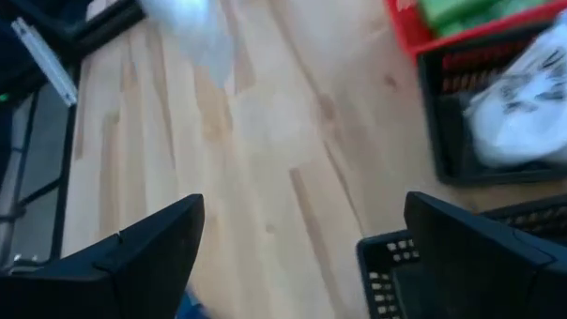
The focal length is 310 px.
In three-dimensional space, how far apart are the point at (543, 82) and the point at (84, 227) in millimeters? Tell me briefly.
About 484 millimeters, straight-line.

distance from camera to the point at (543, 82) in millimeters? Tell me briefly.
190 millimeters, roughly.

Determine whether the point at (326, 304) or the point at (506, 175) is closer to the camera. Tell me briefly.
The closer one is the point at (506, 175).

